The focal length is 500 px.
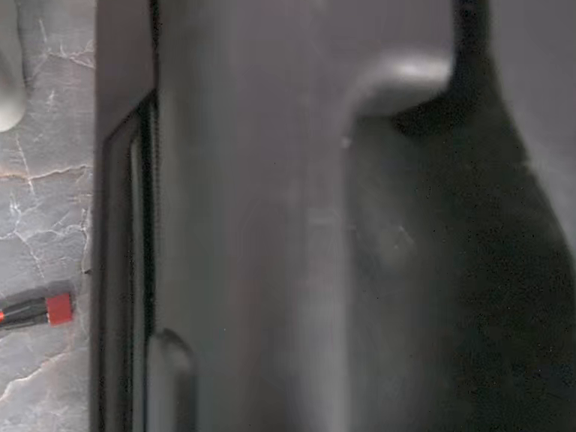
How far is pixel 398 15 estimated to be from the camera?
0.074 m

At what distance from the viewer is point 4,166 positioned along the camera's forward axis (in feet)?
0.765

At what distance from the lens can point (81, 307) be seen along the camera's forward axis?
0.245 meters

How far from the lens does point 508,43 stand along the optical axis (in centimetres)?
7.8

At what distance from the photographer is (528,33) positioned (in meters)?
0.079

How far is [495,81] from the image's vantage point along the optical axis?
78 mm

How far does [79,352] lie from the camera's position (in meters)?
0.244

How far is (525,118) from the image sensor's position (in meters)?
0.079
